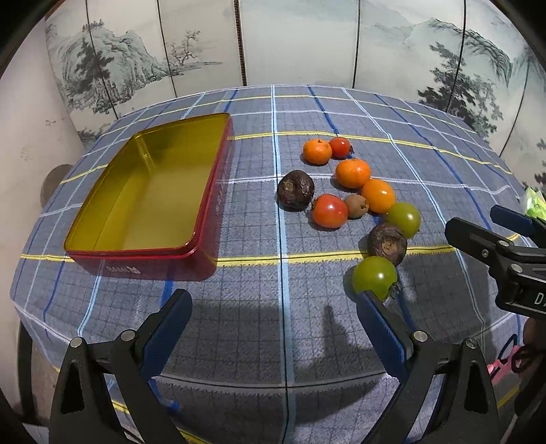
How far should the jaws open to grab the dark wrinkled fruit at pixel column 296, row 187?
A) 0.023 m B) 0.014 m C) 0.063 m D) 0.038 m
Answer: D)
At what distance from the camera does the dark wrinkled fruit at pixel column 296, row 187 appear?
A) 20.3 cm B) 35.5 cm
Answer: A)
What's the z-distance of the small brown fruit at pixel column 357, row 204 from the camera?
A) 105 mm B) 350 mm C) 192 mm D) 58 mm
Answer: C)
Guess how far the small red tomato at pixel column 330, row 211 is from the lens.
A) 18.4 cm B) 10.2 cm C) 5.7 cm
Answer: A)
